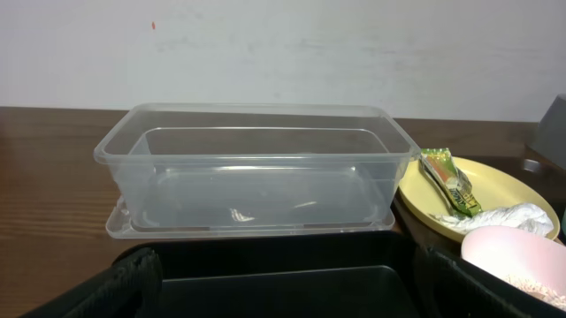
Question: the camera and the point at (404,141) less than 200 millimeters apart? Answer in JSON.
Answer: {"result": false}

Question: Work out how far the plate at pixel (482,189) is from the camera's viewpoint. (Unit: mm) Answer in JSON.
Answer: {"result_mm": 404}

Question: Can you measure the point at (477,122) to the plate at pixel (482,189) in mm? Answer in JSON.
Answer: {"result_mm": 293}

